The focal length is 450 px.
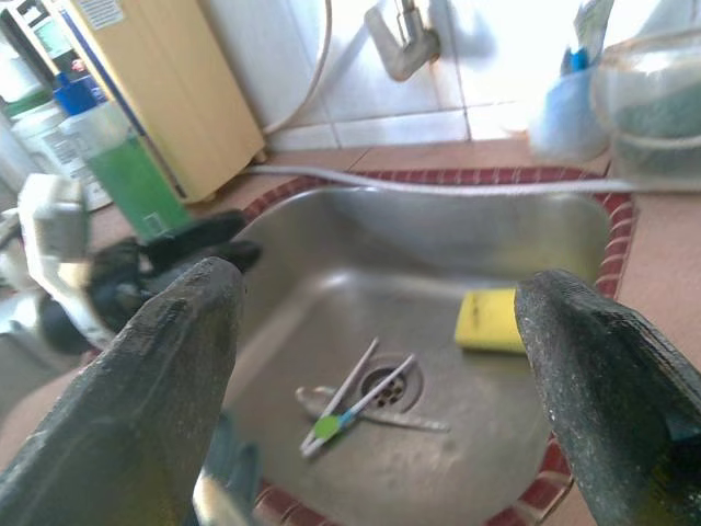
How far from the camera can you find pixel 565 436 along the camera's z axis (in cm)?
8.0

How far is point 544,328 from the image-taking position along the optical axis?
8.7cm

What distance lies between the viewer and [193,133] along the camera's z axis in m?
0.551

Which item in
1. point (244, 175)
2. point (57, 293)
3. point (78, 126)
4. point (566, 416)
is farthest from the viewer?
point (244, 175)

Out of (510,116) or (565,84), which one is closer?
(565,84)

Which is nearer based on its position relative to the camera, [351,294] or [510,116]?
[510,116]

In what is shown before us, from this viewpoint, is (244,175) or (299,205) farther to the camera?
(244,175)

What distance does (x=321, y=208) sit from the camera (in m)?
0.562

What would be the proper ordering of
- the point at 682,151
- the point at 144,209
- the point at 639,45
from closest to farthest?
1. the point at 682,151
2. the point at 639,45
3. the point at 144,209

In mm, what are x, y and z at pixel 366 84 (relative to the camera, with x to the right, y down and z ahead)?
(17, -205, 529)

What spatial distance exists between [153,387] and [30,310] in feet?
0.896

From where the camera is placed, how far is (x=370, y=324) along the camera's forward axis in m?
0.548

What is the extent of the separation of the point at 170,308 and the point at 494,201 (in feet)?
1.264

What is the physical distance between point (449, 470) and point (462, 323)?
0.148 m

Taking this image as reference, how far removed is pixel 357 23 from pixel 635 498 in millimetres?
513

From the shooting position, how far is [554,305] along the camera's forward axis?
8.4 cm

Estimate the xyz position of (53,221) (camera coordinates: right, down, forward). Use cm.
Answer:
(-15.8, -1.7, 23.1)

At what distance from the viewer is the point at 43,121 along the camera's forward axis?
26.96 inches

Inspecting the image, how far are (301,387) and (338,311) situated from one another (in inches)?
4.74

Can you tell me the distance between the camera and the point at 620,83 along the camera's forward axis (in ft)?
0.965

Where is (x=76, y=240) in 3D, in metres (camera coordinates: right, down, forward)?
(-0.152, -0.008, 0.242)

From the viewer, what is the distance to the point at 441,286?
0.530m

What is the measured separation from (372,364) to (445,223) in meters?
0.178
